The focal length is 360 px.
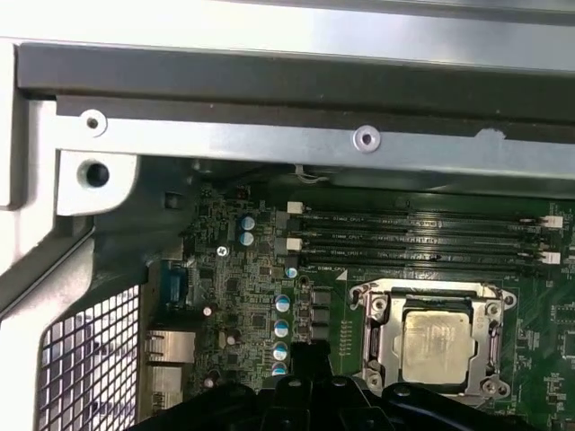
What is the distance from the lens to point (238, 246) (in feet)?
0.701

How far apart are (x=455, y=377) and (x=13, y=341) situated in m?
0.218

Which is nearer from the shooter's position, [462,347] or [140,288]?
[140,288]

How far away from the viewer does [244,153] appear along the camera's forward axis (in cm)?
6.5

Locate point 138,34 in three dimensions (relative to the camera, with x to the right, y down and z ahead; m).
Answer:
(-0.025, -0.032, 0.061)

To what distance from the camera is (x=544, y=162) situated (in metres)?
0.066

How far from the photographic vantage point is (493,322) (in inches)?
8.36

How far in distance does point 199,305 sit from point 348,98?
178mm

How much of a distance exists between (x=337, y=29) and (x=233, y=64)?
19 mm

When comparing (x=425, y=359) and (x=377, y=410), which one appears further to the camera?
(x=425, y=359)

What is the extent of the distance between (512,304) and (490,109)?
0.648 feet

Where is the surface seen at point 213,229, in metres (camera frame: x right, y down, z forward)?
(-0.043, 0.006, 0.213)

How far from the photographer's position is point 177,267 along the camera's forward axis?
0.691ft

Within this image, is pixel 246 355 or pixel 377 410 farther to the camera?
pixel 246 355

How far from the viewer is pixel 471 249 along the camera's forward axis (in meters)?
0.214

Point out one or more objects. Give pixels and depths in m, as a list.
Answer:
- cpu cover (384,346): 0.210 m

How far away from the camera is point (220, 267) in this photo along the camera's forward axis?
0.702 feet

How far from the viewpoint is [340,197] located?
0.700ft
